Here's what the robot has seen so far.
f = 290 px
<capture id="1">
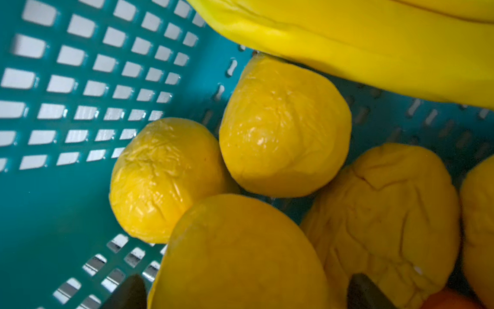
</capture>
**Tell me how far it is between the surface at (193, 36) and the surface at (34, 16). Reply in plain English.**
Going straight from the surface at (193, 36) to the surface at (34, 16) covers 7.2 cm.

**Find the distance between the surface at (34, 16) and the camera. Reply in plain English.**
The estimated depth of the surface at (34, 16) from the camera is 8.4 cm.

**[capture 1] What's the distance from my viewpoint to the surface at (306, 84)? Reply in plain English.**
The scene depth at the surface at (306, 84) is 10.8 cm.

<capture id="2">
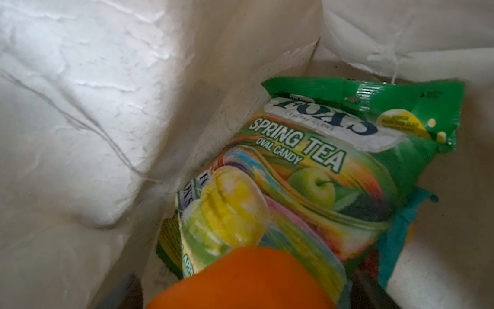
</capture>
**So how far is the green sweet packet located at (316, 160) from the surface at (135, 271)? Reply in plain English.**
The direct distance between the green sweet packet located at (316, 160) and the surface at (135, 271) works out to 13.5 cm.

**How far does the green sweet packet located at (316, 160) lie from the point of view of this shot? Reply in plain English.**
From the lens, the green sweet packet located at (316, 160) is about 14.0 cm away.

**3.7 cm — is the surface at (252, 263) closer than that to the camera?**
No

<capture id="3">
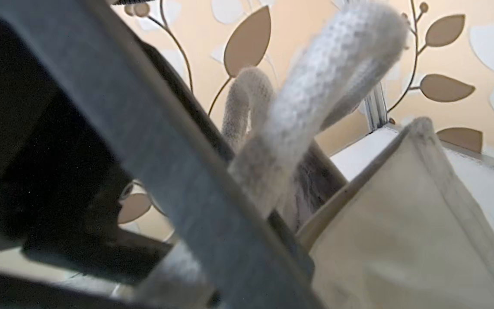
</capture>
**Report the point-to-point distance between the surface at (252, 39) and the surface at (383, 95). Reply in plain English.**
The distance separating the surface at (252, 39) and the surface at (383, 95) is roughly 35.0 cm.

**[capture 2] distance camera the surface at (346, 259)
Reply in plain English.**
The camera sees the surface at (346, 259) at a depth of 11.9 cm.

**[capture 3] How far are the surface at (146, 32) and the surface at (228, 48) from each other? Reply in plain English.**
In the real scene, the surface at (146, 32) and the surface at (228, 48) are separated by 15.9 cm, point to point.

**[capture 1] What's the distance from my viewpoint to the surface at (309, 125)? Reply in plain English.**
From the lens, the surface at (309, 125) is about 10.5 cm away.

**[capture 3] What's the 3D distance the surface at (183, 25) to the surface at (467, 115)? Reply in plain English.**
As the crow flies, the surface at (183, 25) to the surface at (467, 115) is 54.1 cm.

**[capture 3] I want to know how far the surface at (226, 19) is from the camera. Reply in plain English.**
From where the picture was taken, the surface at (226, 19) is about 55.9 cm away.

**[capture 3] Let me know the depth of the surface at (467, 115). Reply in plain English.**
The surface at (467, 115) lies at roughly 51.4 cm from the camera.

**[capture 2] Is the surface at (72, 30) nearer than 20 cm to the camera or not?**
Yes

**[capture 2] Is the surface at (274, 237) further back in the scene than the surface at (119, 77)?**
Yes

